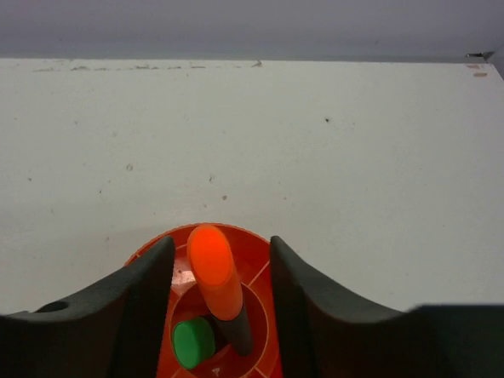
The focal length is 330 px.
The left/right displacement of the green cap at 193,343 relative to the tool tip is 1.6 centimetres left.
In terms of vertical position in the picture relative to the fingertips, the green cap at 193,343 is further down.
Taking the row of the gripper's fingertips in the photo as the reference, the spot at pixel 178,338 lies below it.
